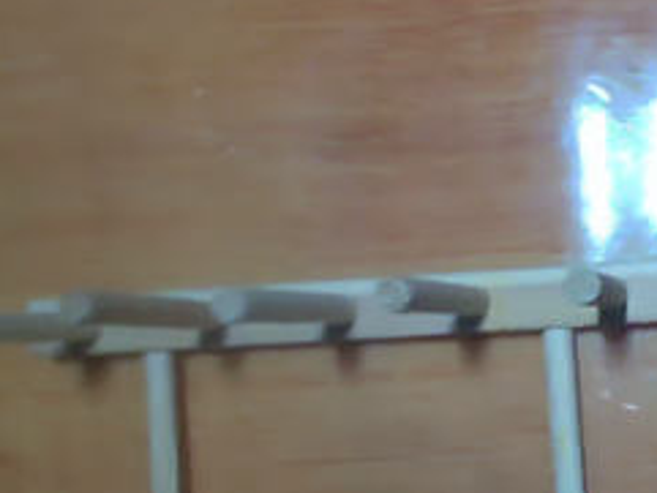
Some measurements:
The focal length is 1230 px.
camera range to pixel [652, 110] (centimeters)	38.1
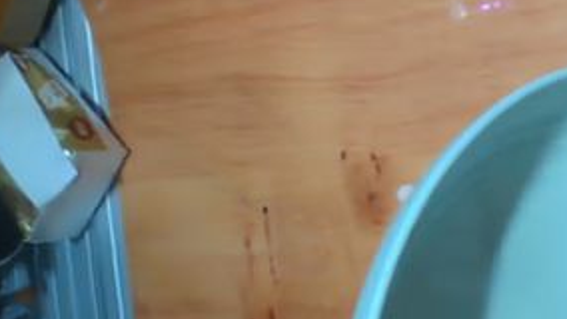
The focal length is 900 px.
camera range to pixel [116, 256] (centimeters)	64.3
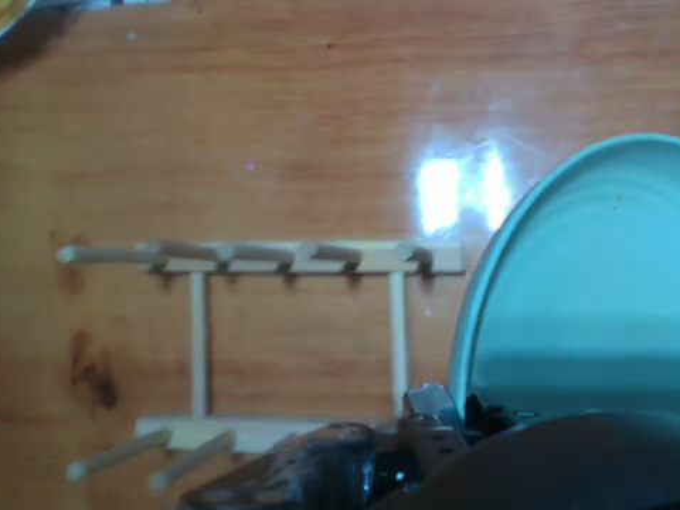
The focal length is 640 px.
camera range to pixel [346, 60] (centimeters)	40.6
